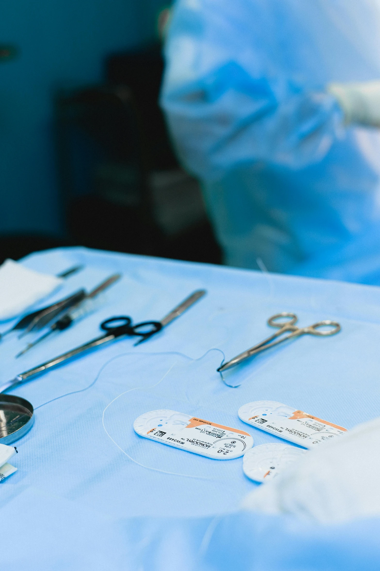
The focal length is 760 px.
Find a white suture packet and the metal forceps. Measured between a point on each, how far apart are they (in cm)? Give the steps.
White suture packet: pixel (193, 434), depth ≈ 63.1 cm
Metal forceps: pixel (282, 329), depth ≈ 76.7 cm
Gap in the image plane ≈ 12.0 cm
Depth gap = 76.7 - 63.1 = 13.6 cm
Straight-line distance = sqrt(gap in the image plane^2 + depth gap^2) = sqrt(12.0^2 + 13.6^2) = 18.1 cm
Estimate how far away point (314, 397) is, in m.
0.665
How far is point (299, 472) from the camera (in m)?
0.505
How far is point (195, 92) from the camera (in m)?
1.134
